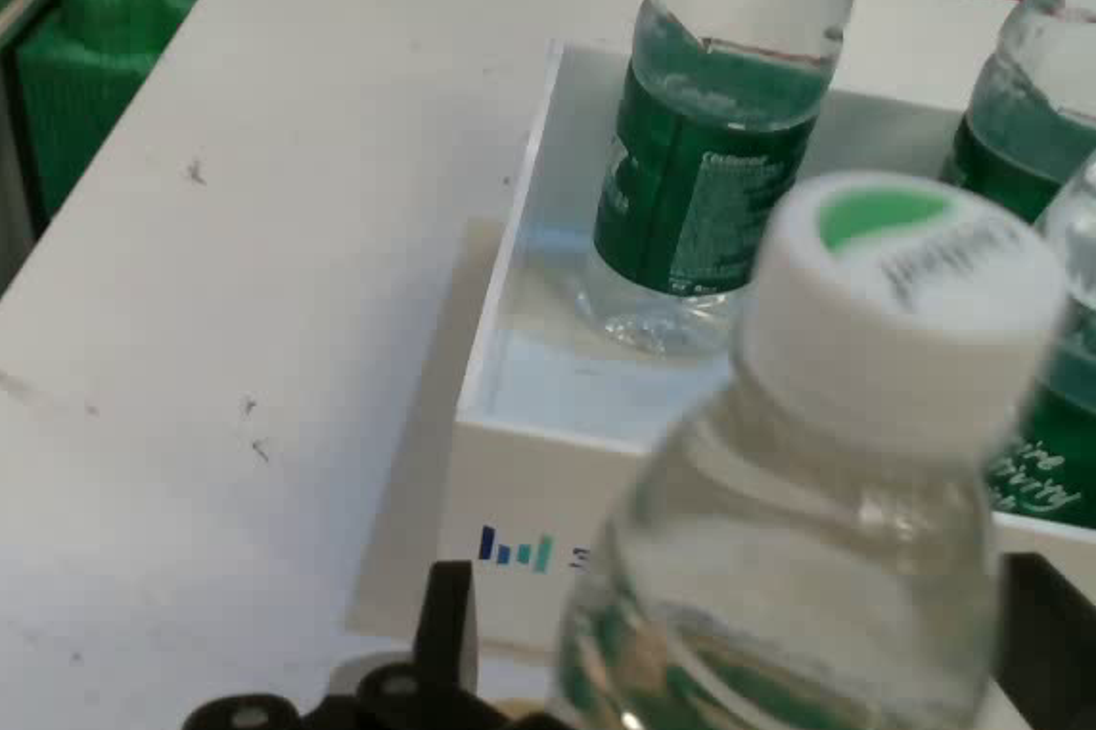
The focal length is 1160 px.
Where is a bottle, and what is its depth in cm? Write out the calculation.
Location: (746, 12)
Edges: (619, 110), (802, 153)
Apparent size = √((802 - 619)² + (153 - 110)²) = 188 px
Physical size ≈ 5.7 cm
Depth = focal length · physical size / apparent size = 1160 · 5.7 / 188 = 35.2 cm
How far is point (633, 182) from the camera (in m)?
0.36
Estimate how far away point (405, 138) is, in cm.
49.4
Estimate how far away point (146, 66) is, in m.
0.69
